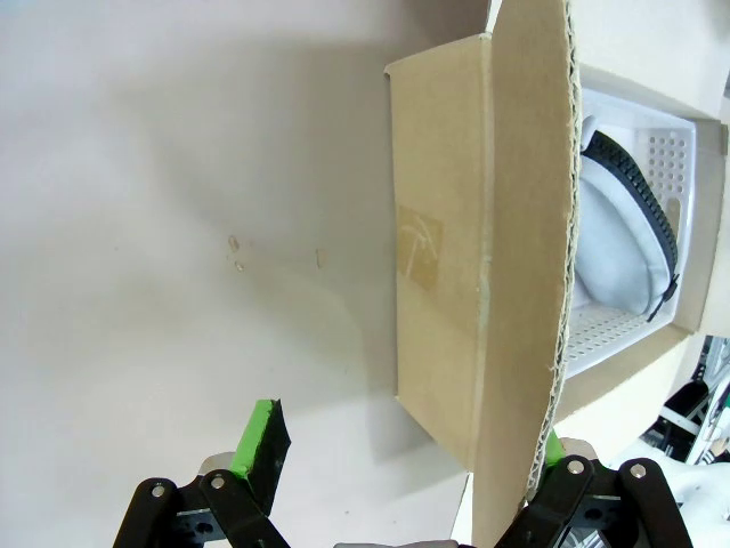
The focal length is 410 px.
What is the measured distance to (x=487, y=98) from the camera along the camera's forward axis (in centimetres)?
15.6

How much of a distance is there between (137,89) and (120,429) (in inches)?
8.65

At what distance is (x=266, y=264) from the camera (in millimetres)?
254

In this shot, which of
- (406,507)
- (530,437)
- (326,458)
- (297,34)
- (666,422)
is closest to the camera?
(530,437)

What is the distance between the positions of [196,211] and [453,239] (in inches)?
5.81

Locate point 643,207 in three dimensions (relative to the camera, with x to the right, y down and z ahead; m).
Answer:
(0.202, -0.066, 0.259)

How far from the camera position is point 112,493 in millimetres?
246

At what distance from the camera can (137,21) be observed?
17.1 centimetres

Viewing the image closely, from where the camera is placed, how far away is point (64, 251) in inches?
7.63

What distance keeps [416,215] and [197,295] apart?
14.3cm

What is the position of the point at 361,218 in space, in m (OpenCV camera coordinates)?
(-0.008, -0.051, 0.272)

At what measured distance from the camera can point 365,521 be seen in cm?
37.2

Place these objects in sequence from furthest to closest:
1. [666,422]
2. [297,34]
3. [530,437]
[666,422] → [297,34] → [530,437]

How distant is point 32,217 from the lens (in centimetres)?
17.8

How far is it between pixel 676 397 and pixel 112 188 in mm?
2500

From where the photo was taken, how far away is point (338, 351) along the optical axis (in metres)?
0.296

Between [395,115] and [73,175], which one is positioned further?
[395,115]

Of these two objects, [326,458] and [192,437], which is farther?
[326,458]

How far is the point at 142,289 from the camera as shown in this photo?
0.223m

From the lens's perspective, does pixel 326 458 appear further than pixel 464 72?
Yes

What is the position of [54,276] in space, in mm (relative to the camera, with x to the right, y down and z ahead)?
(-190, -11, 194)

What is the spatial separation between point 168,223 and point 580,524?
24.1 cm

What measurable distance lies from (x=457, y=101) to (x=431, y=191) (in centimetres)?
5.5
